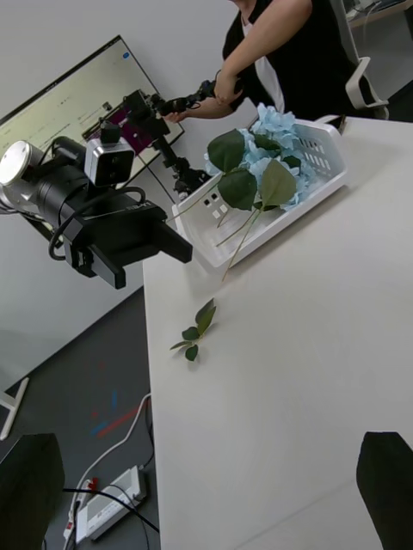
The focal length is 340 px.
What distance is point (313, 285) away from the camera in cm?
55.1

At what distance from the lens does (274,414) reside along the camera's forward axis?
0.434 meters

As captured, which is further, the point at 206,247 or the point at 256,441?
the point at 206,247

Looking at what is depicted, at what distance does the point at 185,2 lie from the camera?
199.0 centimetres

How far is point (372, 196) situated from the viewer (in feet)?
2.016

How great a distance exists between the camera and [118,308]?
111.72 inches

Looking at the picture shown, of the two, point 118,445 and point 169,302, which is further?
point 118,445

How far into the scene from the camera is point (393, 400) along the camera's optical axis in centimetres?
35.8

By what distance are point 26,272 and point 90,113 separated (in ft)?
4.269

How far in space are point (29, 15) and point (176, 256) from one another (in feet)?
7.480

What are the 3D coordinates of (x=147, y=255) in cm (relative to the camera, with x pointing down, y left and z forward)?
(-2.4, 6.4, 40.1)

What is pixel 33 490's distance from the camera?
0.086 m

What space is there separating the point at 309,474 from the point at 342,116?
0.855 metres

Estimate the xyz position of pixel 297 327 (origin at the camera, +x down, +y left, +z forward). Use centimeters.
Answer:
(7.8, -14.4, 51.1)

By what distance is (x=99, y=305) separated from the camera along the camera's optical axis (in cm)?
281.2

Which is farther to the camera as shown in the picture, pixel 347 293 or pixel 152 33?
pixel 152 33

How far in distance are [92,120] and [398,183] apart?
1798 millimetres
